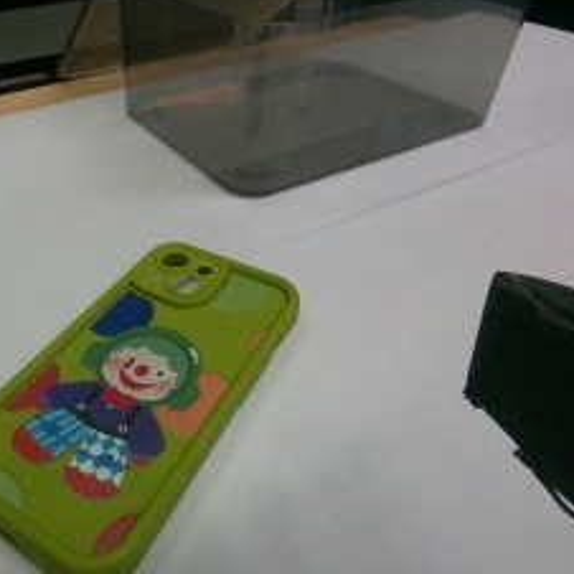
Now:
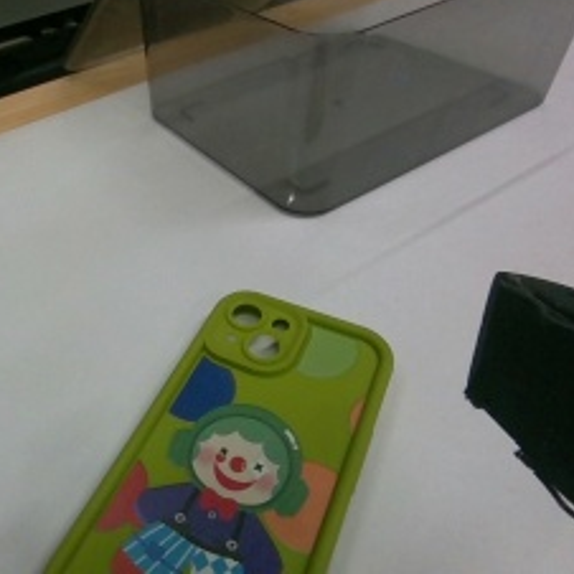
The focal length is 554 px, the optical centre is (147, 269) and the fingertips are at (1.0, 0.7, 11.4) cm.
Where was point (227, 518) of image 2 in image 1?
[123, 409]
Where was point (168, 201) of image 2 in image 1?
[128, 179]
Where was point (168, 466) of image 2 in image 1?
[80, 368]
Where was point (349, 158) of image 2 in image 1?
[296, 153]
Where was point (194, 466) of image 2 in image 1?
[103, 369]
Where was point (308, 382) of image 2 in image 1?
[219, 314]
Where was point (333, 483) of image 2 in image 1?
[224, 389]
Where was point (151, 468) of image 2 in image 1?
[63, 369]
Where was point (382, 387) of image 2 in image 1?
[285, 323]
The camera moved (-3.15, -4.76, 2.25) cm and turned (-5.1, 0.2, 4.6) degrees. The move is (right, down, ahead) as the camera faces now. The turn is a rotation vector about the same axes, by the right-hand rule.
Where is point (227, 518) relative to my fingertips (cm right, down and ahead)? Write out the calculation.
In image 1: (123, 409)
Lens distortion: small
With the camera's turn undone = (123, 409) rotated by (5.1, -0.2, -4.6) degrees = (131, 359)
Parallax in y = 359 - 518 = -159 px
Pixels from centre = 359 - 269 = 90 px
Depth = (focal length · move down - pixels from centre · move ahead) / parallax = (554 · (-4.76) - 90 · 2.25) / (-159) = (-2637.04 - 202.5) / (-159) = -2839.54 / (-159) = 17.9 cm
Right of the camera = (x - centre x) · depth / focal length = (227 - 147) · 17.9 / 554 = 2.6 cm
Down from the camera = (y - centre y) · depth / focal length = (518 - 269) · 17.9 / 554 = 8.0 cm
From the fingertips = (right, down, depth) - fingertips = (2.6, 8.0, 17.9) - (1.0, 0.7, 11.4) = (1.6, 7.3, 6.5) cm
Would the fingertips close on that exact spot? no
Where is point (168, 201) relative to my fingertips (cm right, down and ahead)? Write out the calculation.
In image 1: (128, 179)
Lens distortion: small
With the camera's turn undone = (128, 179) rotated by (5.1, -0.2, -4.6) degrees = (116, 129)
Parallax in y = 129 - 201 = -72 px
Pixels from centre = 129 - 269 = -140 px
Depth = (focal length · move down - pixels from centre · move ahead) / parallax = (554 · (-4.76) - (-140) · 2.25) / (-72) = (-2637.04 - (-315)) / (-72) = -2322.04 / (-72) = 32.3 cm
Right of the camera = (x - centre x) · depth / focal length = (168 - 147) · 32.3 / 554 = 1.2 cm
Down from the camera = (y - centre y) · depth / focal length = (201 - 269) · 32.3 / 554 = -4.0 cm
From the fingertips = (right, down, depth) - fingertips = (1.2, -4.0, 32.3) - (1.0, 0.7, 11.4) = (0.2, -4.7, 20.9) cm
Would the fingertips close on that exact spot? no
